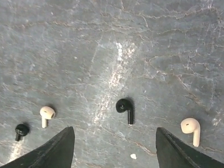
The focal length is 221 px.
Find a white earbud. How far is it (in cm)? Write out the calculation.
Location: (191, 128)
Opposite edges: (184, 119), (200, 138)
Span in pixels = sqrt((200 - 184)^2 + (138 - 119)^2) = 25 px
Physical span ≈ 2.6 cm
Distance = focal length * physical span / span in pixels = 221 * 2.6 / 25 = 23.0 cm
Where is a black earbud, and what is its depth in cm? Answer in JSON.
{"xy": [21, 130], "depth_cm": 30.1}
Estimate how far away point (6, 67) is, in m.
0.30
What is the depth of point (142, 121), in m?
0.25
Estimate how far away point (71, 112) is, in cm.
27.8
